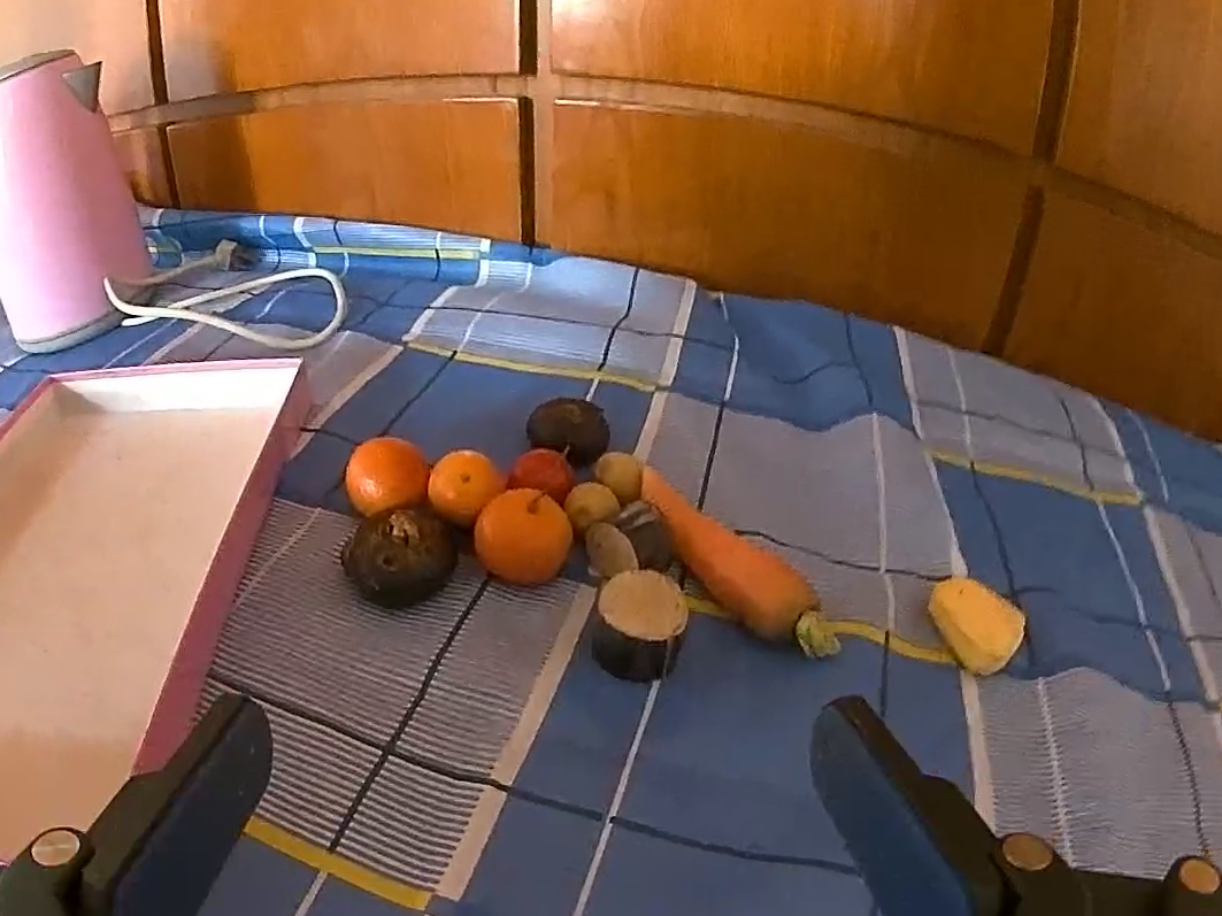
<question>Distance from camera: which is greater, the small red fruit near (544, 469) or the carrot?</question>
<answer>The small red fruit</answer>
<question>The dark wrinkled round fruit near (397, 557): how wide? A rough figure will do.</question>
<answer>47mm</answer>
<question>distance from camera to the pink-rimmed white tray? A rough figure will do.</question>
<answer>291mm</answer>
